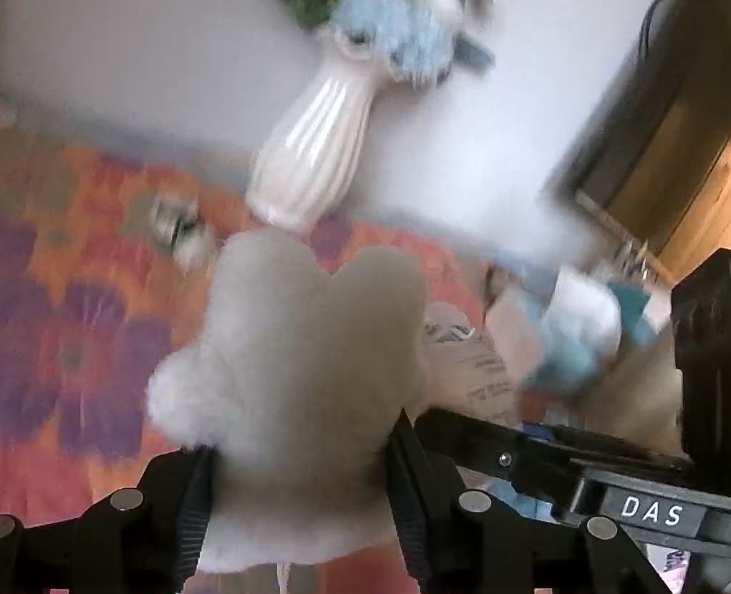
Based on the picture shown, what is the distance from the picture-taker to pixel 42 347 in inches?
6.72

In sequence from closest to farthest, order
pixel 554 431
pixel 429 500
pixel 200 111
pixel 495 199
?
pixel 429 500, pixel 554 431, pixel 200 111, pixel 495 199

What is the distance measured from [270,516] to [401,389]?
0.043 meters

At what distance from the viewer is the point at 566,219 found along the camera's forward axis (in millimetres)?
722

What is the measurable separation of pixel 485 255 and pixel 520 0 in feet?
1.170

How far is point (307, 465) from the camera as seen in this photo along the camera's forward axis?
92 millimetres

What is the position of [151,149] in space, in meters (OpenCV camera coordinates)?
(-0.192, -0.137, 0.353)

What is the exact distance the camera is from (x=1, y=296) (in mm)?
172

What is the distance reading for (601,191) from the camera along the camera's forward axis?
0.547 meters

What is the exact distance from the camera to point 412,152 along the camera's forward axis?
525 millimetres

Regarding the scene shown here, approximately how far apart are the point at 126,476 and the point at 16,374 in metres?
0.071

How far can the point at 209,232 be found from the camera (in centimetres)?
28.8

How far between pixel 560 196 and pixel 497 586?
72.5 centimetres

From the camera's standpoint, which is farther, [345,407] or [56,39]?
[56,39]

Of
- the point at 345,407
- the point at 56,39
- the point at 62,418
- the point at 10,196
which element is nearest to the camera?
the point at 345,407

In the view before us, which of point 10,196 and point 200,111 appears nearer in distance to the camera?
point 10,196

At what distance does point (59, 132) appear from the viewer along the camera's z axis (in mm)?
287

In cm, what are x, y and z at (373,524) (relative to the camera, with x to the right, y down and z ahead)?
(0.4, 6.0, 10.6)

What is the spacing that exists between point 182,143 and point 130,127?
0.190 feet

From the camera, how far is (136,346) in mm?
206

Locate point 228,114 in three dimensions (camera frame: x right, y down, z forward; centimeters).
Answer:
(-13.6, -18.9, 40.8)

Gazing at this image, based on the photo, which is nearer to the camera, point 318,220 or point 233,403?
point 233,403

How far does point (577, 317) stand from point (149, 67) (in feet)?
1.544
